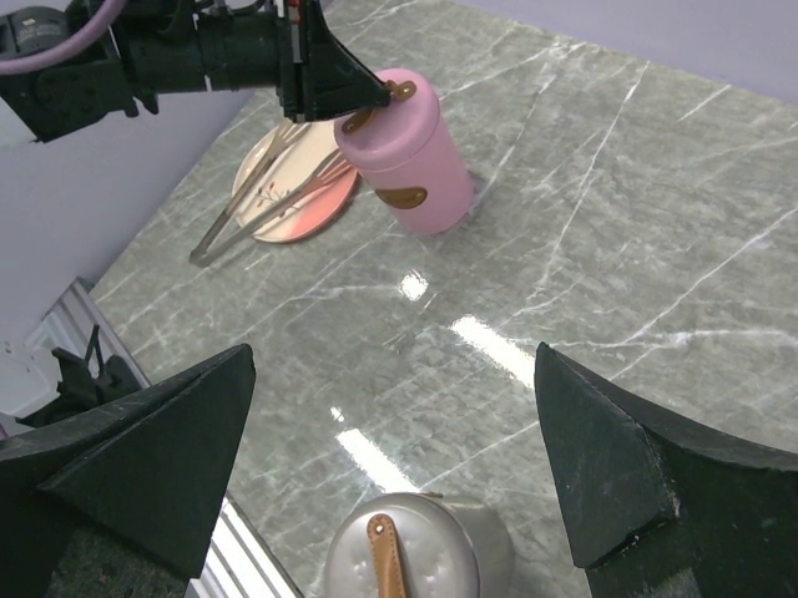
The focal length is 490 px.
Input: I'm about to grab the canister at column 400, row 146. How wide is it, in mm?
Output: 93
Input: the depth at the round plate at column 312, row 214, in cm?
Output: 66.3
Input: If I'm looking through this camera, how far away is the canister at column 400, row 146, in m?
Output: 0.453
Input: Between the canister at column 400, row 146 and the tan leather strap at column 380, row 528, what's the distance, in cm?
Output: 32.1
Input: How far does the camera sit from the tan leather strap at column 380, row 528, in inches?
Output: 13.0
